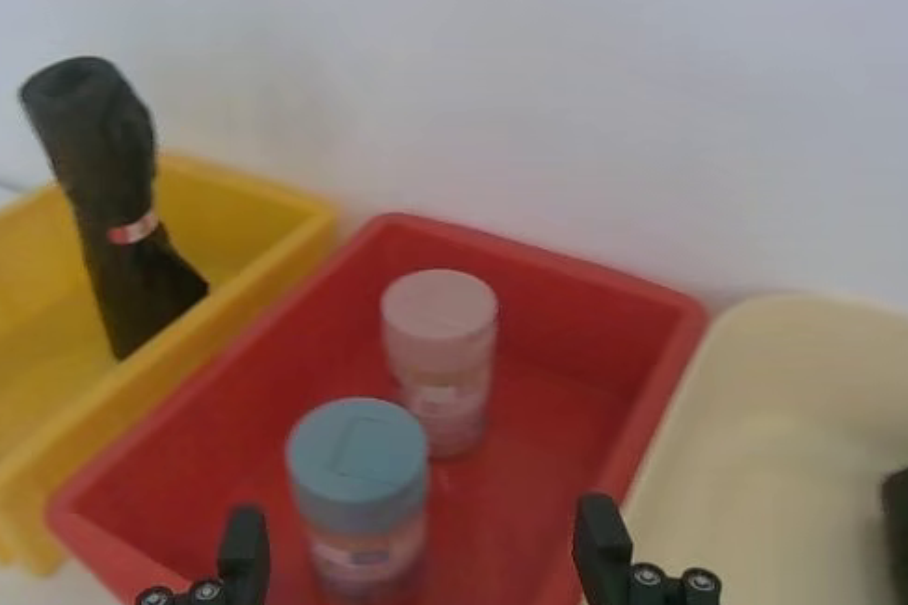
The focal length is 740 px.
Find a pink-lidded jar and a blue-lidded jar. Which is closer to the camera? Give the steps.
Pink-lidded jar: at (436, 309), depth ≈ 31.5 cm
Blue-lidded jar: at (358, 449), depth ≈ 25.6 cm
Compare the depths: 25.6 < 31.5
Closer: blue-lidded jar
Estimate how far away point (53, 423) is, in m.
0.290
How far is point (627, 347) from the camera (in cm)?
36.1
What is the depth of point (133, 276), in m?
0.372
